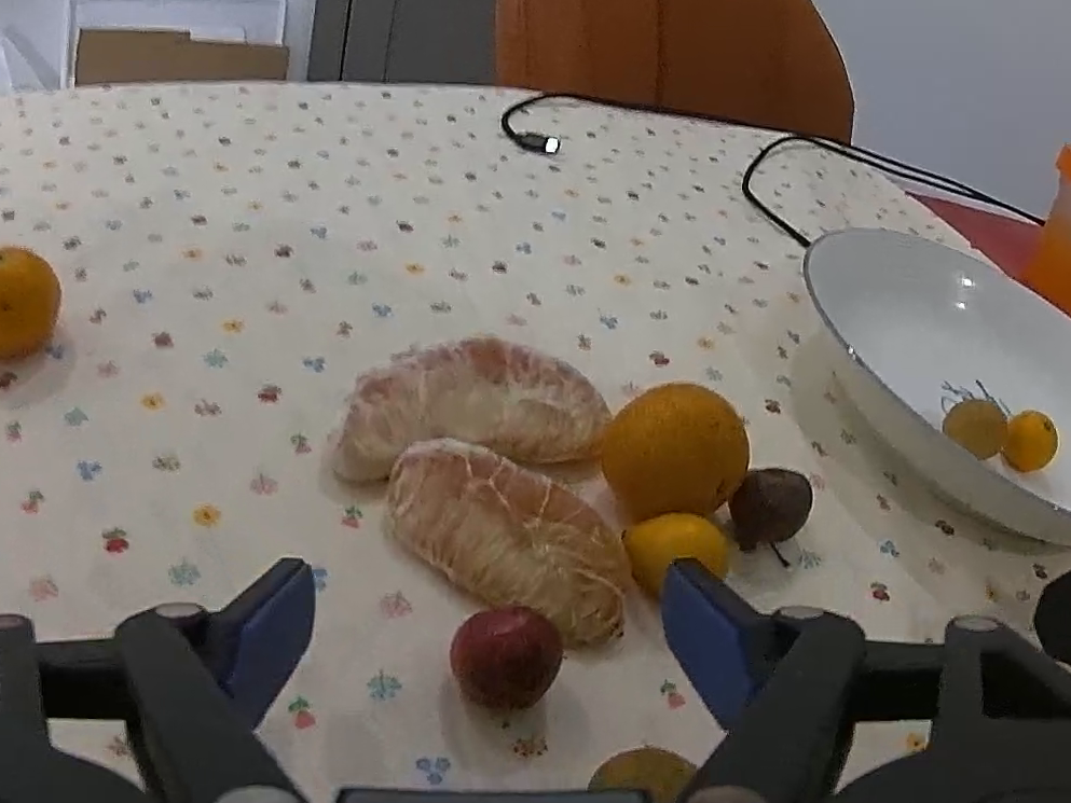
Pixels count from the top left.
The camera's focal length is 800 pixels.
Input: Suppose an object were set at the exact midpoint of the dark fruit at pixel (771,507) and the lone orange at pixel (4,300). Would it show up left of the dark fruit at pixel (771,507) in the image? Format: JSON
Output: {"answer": "yes"}
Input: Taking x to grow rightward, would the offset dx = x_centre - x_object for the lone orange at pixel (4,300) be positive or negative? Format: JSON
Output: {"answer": "positive"}
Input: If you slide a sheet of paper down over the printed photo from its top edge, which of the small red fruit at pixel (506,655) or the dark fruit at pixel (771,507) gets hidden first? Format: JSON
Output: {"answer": "the dark fruit"}
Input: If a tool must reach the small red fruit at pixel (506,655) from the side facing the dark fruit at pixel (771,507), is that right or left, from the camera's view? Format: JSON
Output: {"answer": "right"}
